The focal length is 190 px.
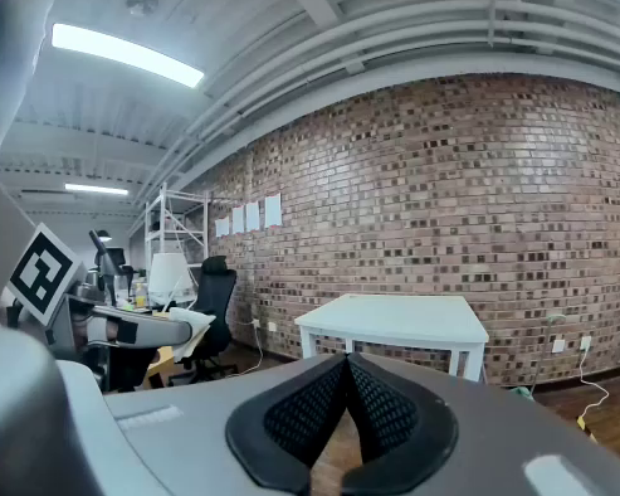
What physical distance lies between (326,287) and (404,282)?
606 millimetres

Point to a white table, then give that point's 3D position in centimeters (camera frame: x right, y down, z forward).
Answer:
(396,319), at (36.2, 30.4, 71.4)

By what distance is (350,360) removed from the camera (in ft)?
0.303

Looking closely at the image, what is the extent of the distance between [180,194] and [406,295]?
294.5cm

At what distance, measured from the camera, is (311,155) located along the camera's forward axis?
1.604m

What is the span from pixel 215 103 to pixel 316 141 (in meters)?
1.187

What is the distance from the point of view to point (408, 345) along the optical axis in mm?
574

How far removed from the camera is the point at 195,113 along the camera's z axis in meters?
2.031

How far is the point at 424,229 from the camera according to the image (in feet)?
3.492

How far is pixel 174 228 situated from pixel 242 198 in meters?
1.364

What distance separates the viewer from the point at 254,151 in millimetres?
2068

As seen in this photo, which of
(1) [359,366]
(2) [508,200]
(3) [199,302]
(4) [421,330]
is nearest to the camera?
(1) [359,366]

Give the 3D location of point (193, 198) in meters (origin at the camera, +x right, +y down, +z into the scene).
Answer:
(-1.672, -0.708, 2.559)

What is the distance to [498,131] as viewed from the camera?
76.2 centimetres

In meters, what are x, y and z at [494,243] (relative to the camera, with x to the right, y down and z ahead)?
(1.083, -0.047, 0.802)

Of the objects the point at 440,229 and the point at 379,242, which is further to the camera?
the point at 379,242

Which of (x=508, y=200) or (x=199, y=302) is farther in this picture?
(x=199, y=302)

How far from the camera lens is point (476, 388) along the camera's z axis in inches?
1.85
